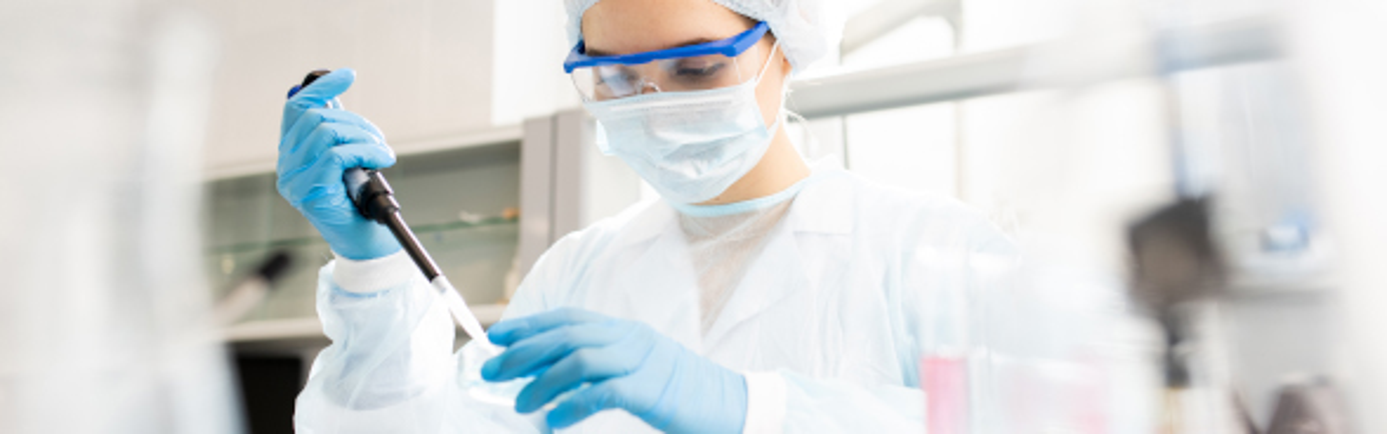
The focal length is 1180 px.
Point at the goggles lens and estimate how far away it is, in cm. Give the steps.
Pixel: (668, 67)
Opposite edges: (574, 81), (763, 55)
Apparent span = √((763 - 574)² + (81 - 55)²) = 191 px
Real span ≈ 13.9 cm
Distance from the camera = focal length · real span / apparent span = 1180 · 13.9 / 191 = 85.9 cm
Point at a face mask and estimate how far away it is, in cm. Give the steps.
Pixel: (687, 137)
Opposite edges: (597, 140), (774, 130)
Apparent span = √((774 - 597)² + (140 - 130)²) = 177 px
Real span ≈ 13.2 cm
Distance from the camera = focal length · real span / apparent span = 1180 · 13.2 / 177 = 88.0 cm
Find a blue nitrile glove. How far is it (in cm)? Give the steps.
Pixel: (326, 163)
Opposite edges: (310, 86), (355, 258)
Apparent span = √((355 - 310)² + (258 - 86)²) = 178 px
Real span ≈ 12.3 cm
Distance from the camera = focal length · real span / apparent span = 1180 · 12.3 / 178 = 81.5 cm
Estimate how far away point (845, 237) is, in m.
0.873
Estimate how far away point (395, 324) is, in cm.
84.1
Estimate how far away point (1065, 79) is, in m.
0.514
